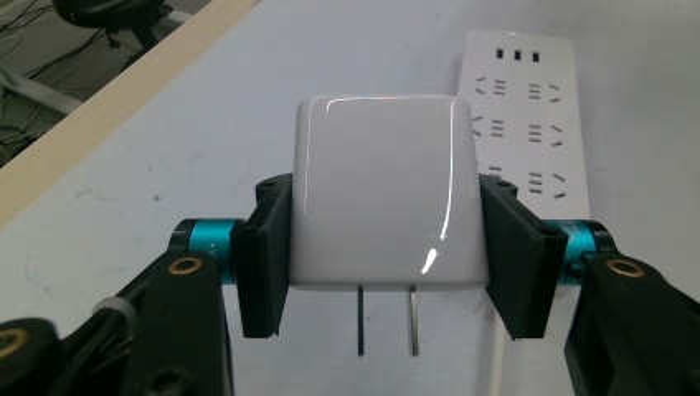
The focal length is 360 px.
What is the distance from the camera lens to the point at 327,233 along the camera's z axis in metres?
0.092

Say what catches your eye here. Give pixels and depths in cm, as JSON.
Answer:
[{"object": "power strip", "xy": [520, 124], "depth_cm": 25.4}, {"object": "plug adapter", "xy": [383, 193], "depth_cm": 9.4}]

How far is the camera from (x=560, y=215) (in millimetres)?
215

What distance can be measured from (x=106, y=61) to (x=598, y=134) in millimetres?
1950

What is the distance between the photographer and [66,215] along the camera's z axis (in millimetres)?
280

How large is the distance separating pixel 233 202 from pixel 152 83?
185 mm

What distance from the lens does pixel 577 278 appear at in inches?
3.08

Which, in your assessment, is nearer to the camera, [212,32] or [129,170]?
[129,170]

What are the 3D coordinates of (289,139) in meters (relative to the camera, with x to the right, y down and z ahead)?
(-0.051, -0.050, 0.303)

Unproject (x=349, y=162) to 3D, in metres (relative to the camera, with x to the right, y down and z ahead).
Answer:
(0.000, -0.010, 0.097)

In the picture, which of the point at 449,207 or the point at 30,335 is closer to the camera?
the point at 30,335

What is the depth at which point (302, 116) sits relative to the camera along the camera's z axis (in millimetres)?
104

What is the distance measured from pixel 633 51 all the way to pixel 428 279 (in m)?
0.372

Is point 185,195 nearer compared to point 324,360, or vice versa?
point 324,360

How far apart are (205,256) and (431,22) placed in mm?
375

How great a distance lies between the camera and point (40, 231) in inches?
10.77

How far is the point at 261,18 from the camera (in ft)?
1.316

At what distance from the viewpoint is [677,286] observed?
0.711 feet
